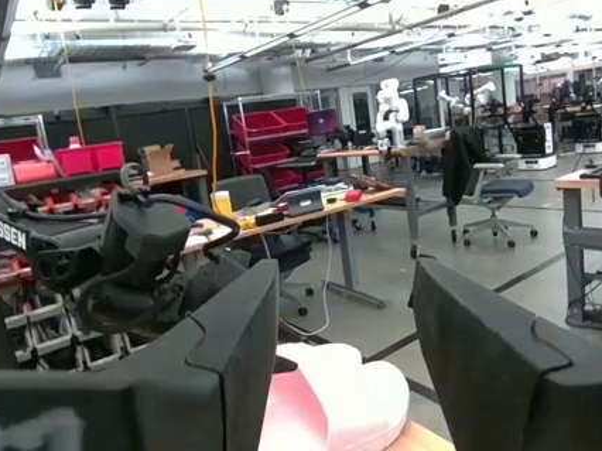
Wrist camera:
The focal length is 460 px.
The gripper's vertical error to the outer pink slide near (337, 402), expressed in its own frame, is 28.8 centimeters down.
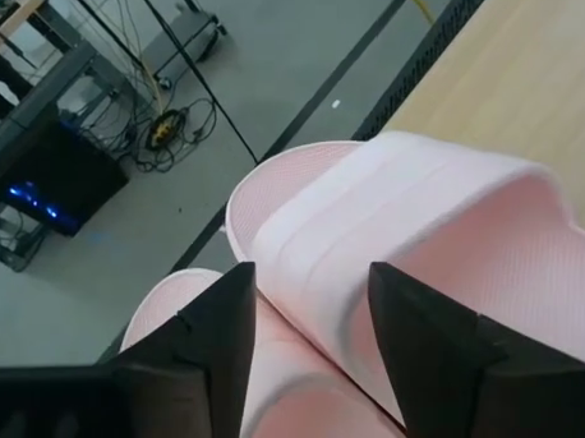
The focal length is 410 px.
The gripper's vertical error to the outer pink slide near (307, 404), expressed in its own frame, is 4.3 centimeters down.
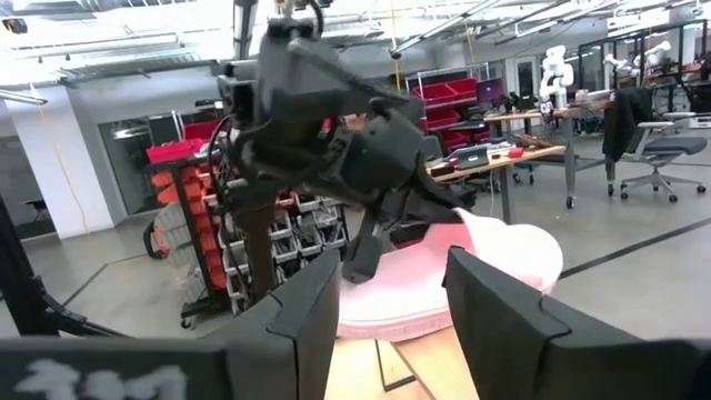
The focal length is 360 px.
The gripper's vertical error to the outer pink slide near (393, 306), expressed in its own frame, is 13.8 centimeters down.
